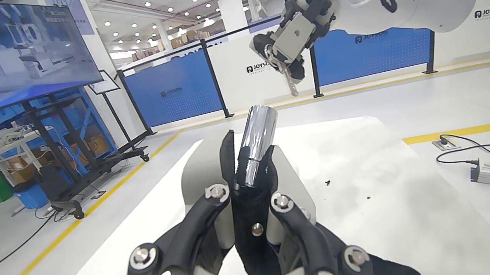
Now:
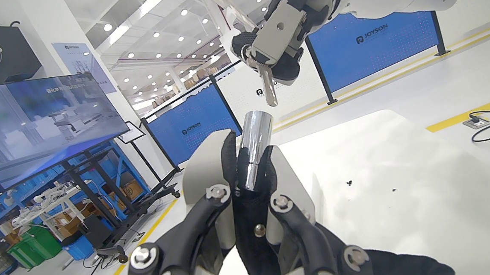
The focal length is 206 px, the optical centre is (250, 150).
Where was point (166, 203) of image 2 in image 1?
[133, 165]
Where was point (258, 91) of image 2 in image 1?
[248, 68]
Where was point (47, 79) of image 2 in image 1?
[18, 5]
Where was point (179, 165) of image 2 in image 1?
[153, 128]
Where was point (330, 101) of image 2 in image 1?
[316, 95]
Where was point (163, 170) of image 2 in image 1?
[134, 130]
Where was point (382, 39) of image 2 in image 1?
[378, 45]
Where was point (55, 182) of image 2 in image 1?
[13, 123]
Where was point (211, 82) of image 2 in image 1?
[201, 47]
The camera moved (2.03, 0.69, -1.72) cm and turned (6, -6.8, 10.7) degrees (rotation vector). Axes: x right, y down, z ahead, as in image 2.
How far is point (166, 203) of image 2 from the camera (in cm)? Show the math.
In image 1: (133, 165)
Lens distortion: small
With the camera's turn undone = (133, 165) rotated by (-6, 6.8, -10.7) degrees = (168, 204)
Shift in x = 168 - 166 = 2 px, too small to triangulate
Depth by eye: about 268.7 cm
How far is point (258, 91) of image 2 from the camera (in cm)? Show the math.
In image 1: (248, 68)
Lens distortion: small
With the camera's turn undone = (248, 68) rotated by (-6, 6.8, -10.7) degrees = (259, 91)
Shift in x = 259 - 258 = 1 px, too small to triangulate
Depth by eye: about 309.4 cm
